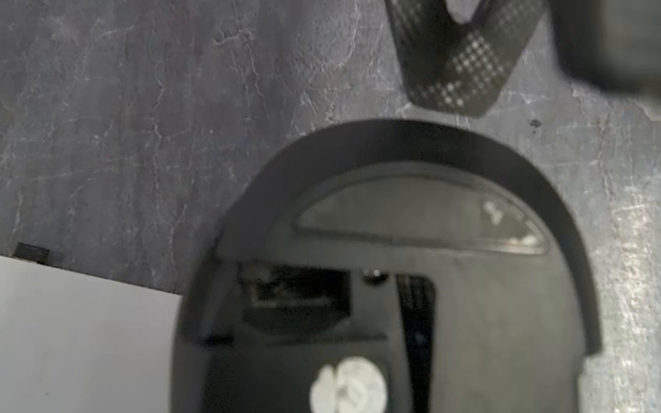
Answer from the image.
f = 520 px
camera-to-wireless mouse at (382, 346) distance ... 70 millimeters.
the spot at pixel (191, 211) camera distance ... 267 millimeters.
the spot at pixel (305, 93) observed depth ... 273 millimeters.
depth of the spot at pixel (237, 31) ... 289 millimeters.
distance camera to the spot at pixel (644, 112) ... 245 millimeters.
